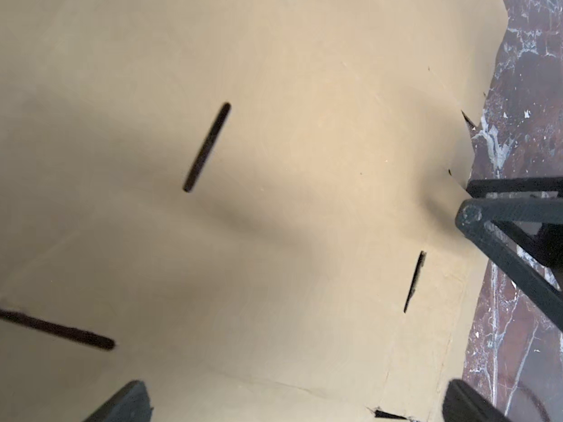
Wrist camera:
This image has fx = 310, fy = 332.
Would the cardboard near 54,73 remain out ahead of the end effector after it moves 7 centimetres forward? nope
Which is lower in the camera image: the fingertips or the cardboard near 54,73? In the camera image, the fingertips appear lower than the cardboard near 54,73.
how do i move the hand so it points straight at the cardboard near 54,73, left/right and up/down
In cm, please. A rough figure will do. Roughly 8 centimetres to the left and 8 centimetres up.
